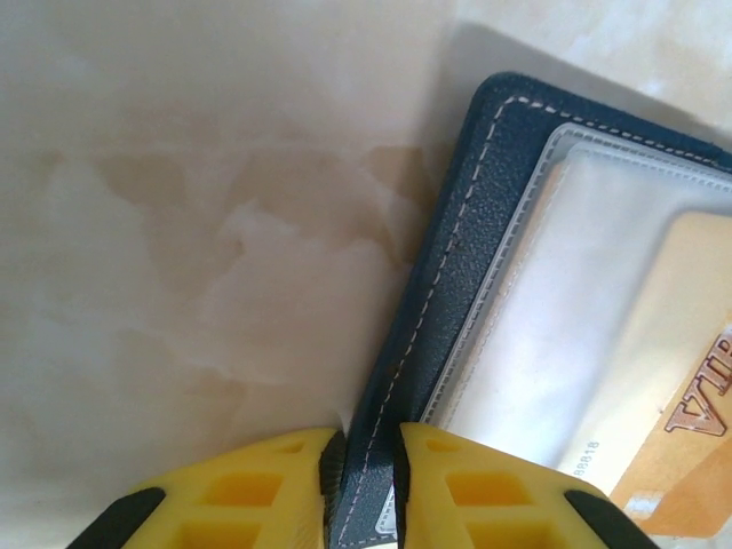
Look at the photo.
Work out how far the spot at (406, 345) is from the spot at (263, 439). Report lengths in centimetres. Estimated: 3 cm.
Order the spot at (638, 469) and the spot at (406, 345) by distance to the camera: which is closest? The spot at (406, 345) is closer to the camera.
Depth of the spot at (403, 183) from the viewer in centimetres? Looks like 7 cm.
Checking: how far is the spot at (304, 183) from my camera right now in centimetres? I'd say 7 cm.
The spot at (445, 452) is how far from the camera in centimetres? I'd say 8 cm.
Say the depth of the spot at (263, 439). Report lengths in centimetres. Looks like 8 cm.
The spot at (66, 397) — depth in centimetres? Roughly 7 cm.
Next, the distance between the spot at (304, 183) and the spot at (66, 397). Report lengths in centimetres. 5 cm
